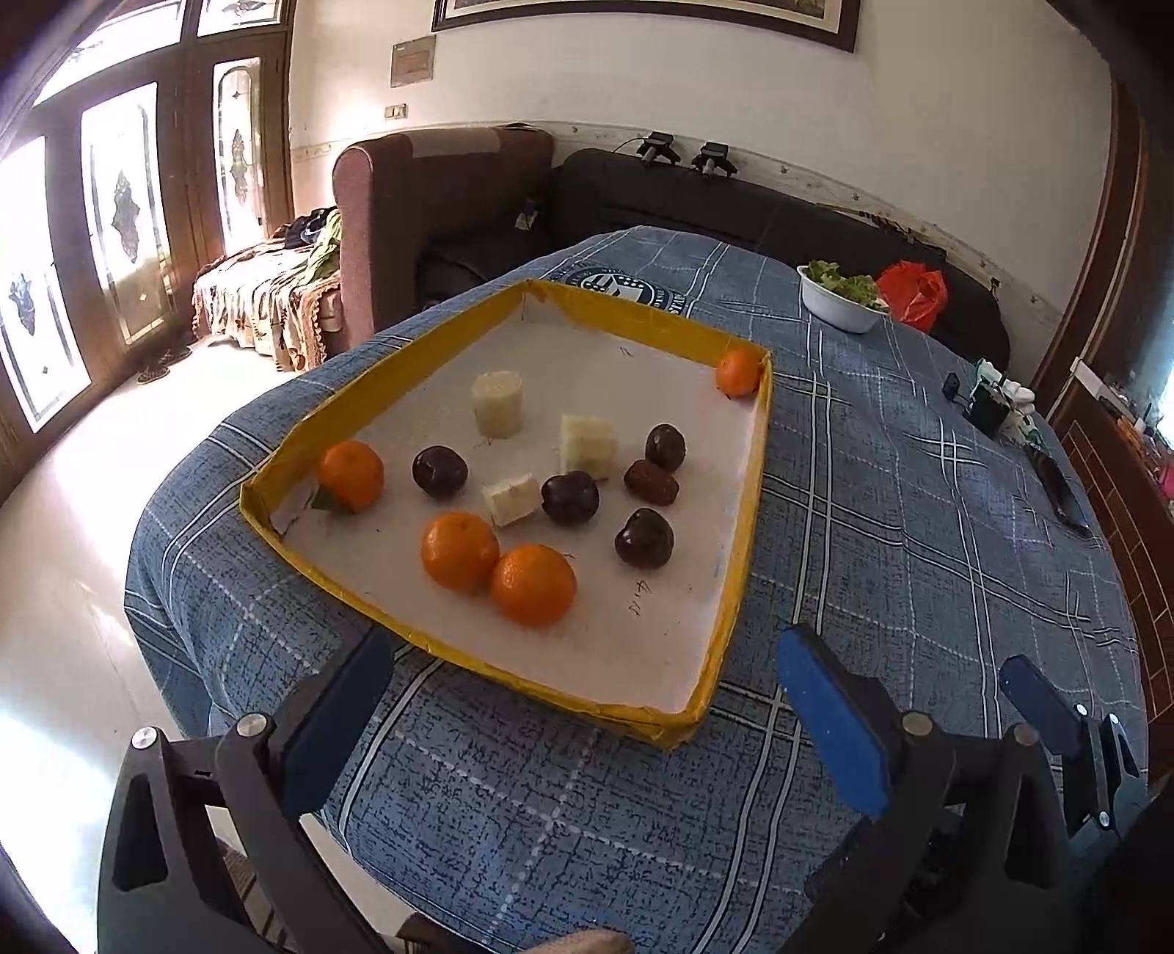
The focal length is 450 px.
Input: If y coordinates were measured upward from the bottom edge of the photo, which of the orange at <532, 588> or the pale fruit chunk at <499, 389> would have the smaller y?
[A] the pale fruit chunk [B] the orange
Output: B
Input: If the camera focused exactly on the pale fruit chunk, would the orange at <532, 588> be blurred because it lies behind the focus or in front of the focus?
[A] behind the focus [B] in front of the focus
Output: B
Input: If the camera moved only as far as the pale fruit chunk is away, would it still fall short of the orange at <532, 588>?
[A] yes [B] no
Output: B
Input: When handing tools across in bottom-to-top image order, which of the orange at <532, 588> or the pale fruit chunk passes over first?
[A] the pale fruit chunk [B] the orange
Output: B
